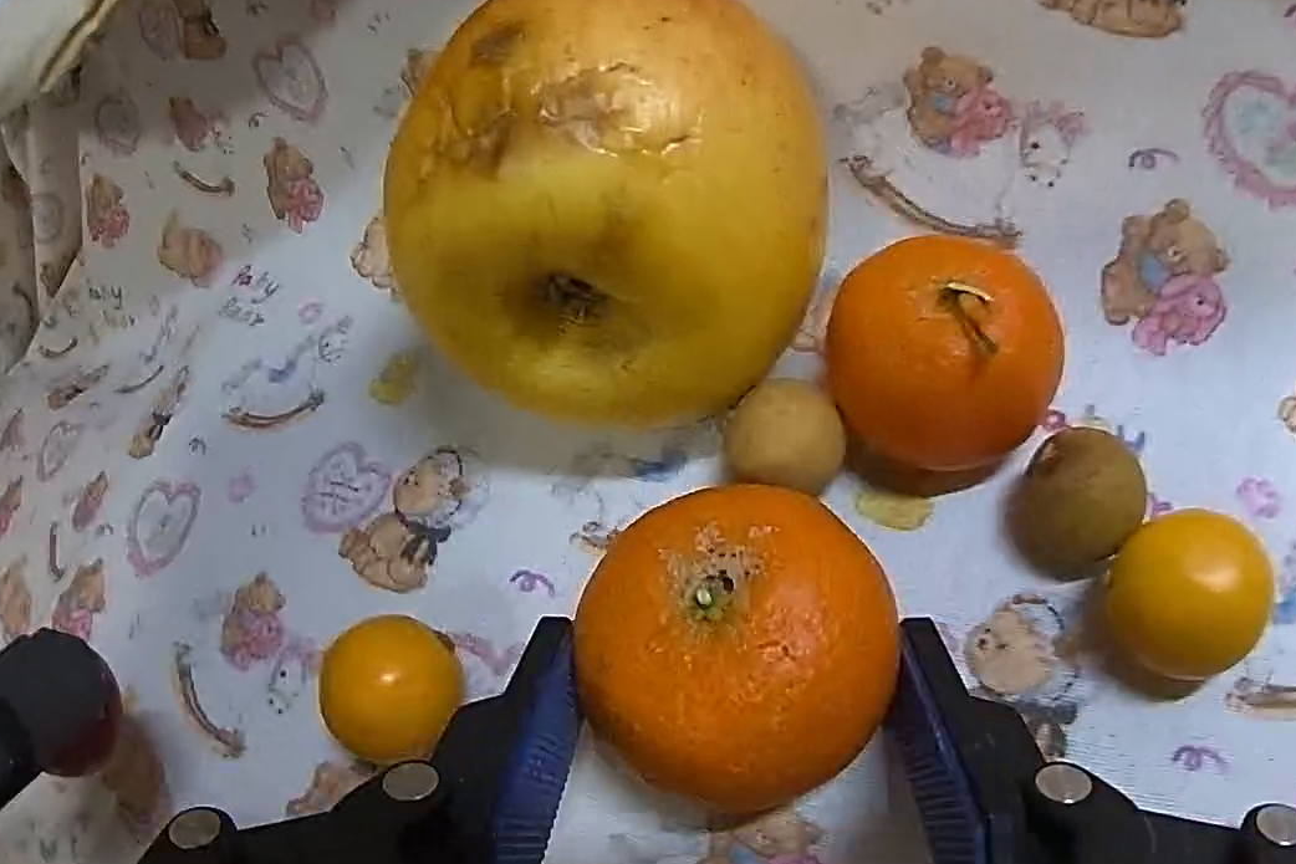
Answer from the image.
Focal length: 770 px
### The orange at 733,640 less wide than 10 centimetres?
Yes.

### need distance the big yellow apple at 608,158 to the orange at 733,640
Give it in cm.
6.9

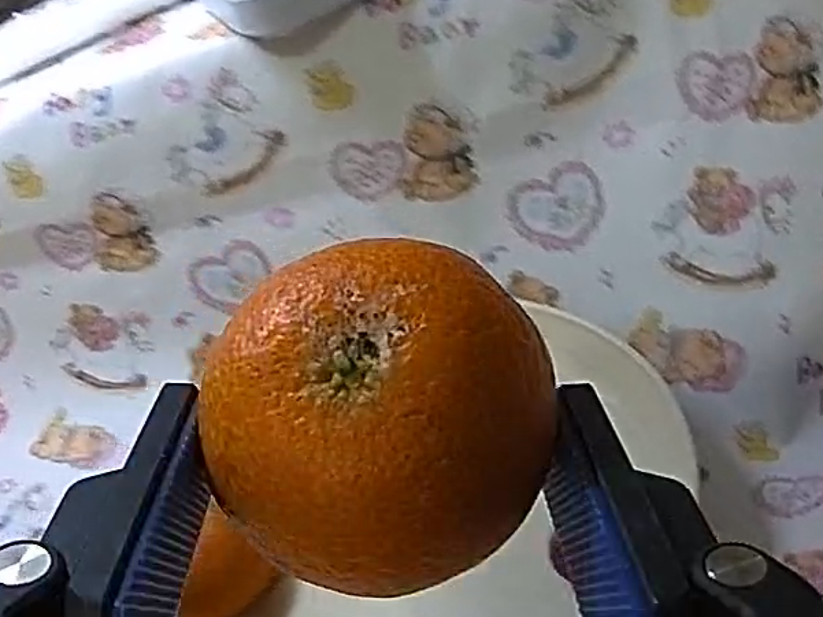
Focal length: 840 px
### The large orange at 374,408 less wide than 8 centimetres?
Yes.

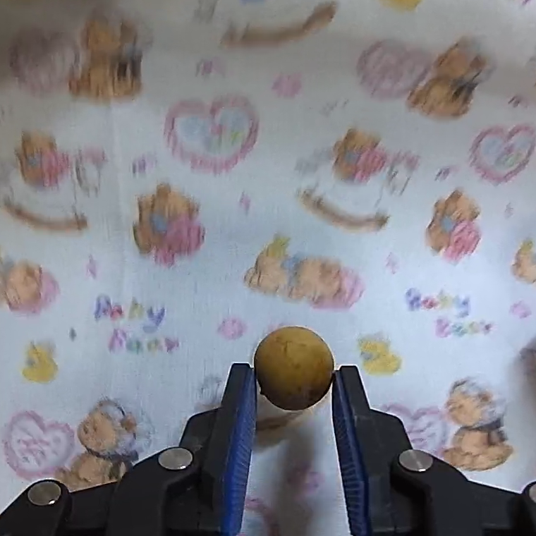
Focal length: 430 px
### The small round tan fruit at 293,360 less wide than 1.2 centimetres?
No.

